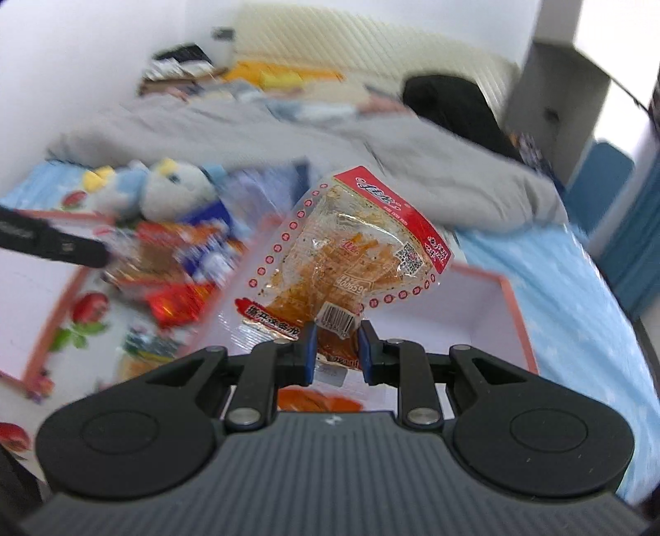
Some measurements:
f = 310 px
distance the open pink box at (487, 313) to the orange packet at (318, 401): 0.277 meters
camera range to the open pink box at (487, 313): 0.403 meters
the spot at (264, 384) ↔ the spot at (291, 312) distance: 0.083 meters
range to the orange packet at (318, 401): 0.278 meters
